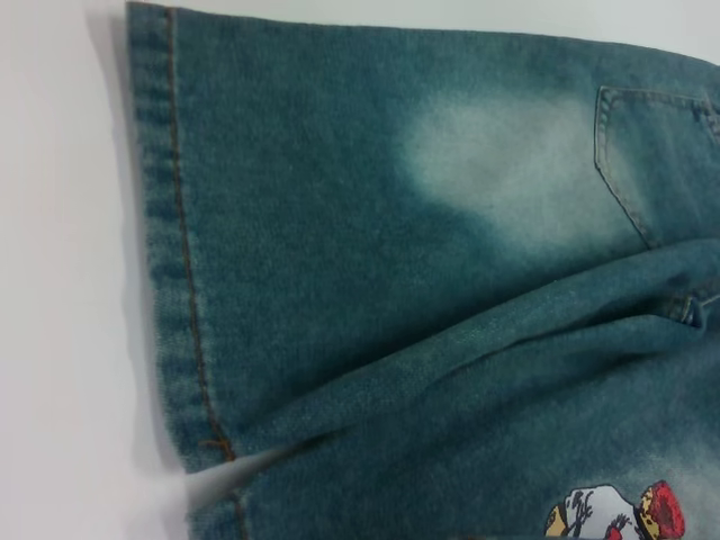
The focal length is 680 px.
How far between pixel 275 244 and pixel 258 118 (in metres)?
0.058

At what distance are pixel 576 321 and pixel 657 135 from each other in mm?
173

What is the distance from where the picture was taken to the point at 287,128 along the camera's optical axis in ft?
0.937

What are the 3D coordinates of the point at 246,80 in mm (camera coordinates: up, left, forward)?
(81, 44, 287)

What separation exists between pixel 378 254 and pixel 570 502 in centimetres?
12.5

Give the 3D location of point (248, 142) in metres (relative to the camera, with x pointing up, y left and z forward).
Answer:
(0.053, 0.042, 0.274)

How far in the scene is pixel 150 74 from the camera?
10.55 inches

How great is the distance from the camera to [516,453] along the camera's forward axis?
0.892ft

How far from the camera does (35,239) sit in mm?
223

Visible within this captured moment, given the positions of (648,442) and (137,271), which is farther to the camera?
(648,442)

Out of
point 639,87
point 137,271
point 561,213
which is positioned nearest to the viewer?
point 137,271

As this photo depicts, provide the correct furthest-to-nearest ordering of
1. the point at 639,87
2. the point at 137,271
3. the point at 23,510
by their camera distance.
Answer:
the point at 639,87 → the point at 137,271 → the point at 23,510

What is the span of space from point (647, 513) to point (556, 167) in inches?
6.66

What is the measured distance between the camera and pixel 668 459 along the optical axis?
0.311m

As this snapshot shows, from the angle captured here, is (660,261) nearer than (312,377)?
No

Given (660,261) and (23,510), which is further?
(660,261)

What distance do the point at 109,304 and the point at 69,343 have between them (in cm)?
1.8

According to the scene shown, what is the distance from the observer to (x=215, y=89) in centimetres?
27.8

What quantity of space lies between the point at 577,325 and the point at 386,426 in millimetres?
101

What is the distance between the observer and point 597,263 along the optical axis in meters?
0.339

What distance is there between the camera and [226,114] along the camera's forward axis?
27.5 cm

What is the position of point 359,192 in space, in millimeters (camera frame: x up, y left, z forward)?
(34, -3, 289)

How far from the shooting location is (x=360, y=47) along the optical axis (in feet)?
1.066
